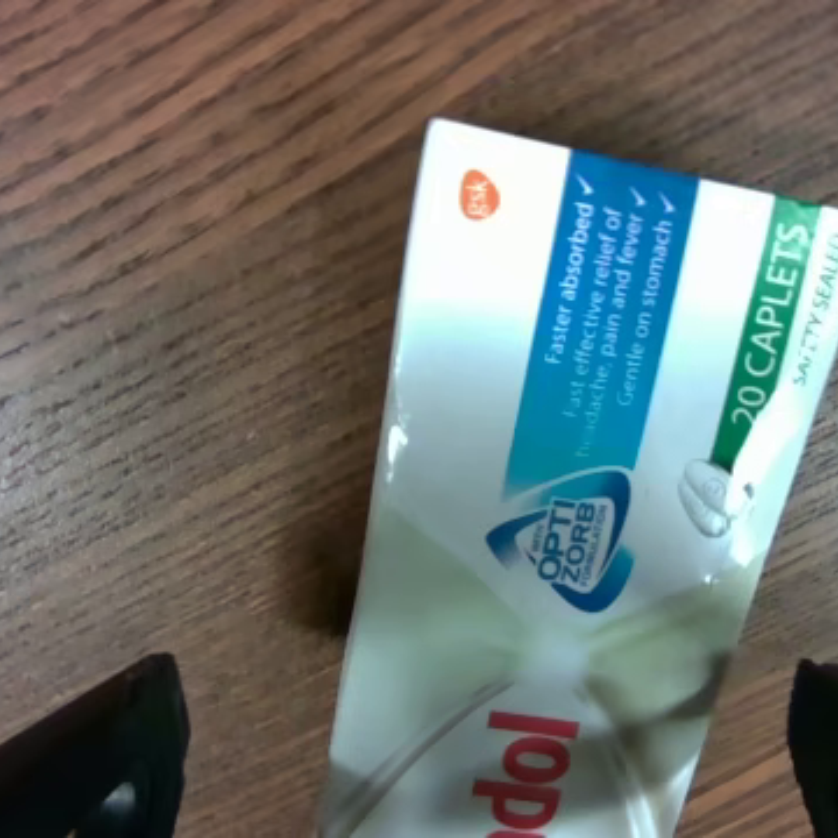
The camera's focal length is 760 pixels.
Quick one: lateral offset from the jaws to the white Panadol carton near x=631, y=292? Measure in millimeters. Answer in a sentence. Measured sideways from the fingers, the position of the white Panadol carton near x=631, y=292 is 14 millimeters to the right.
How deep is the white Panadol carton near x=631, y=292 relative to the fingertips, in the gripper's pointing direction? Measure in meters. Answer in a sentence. Projected onto the approach axis, the distance from the fingertips to the white Panadol carton near x=631, y=292 comes to 0.008 meters.
